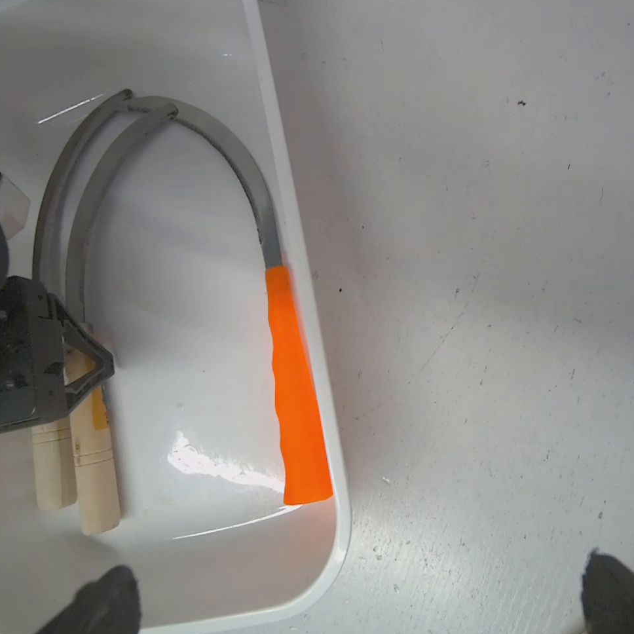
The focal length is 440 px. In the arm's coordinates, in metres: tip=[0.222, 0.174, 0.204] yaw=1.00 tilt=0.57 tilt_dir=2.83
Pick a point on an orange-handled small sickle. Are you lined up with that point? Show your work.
Orange-handled small sickle: at (293, 393)
Spot straight below the gripper: (373, 442)
Error right in the image ≈ -0.051 m
Error up in the image ≈ 0.028 m
Image right, in the arm's axes = (cos(yaw), sin(yaw)) = (cos(1.00), sin(1.00)) = (0.540, 0.841)
Image up, in the arm's axes = (-sin(yaw), cos(yaw)) = (-0.841, 0.540)
Move = error right × image right + error up × image up = -0.051 × (0.540, 0.841) + 0.028 × (-0.841, 0.540) = (-0.051, -0.028) m
New position = tip + move = (0.222, 0.174) + (-0.051, -0.028) = (0.171, 0.146) m
Length of the move = √((-0.051)² + (-0.028)²) = 0.058 m
Lined up (within 0.02 m)? 0.058 ≥ 0.02, so no
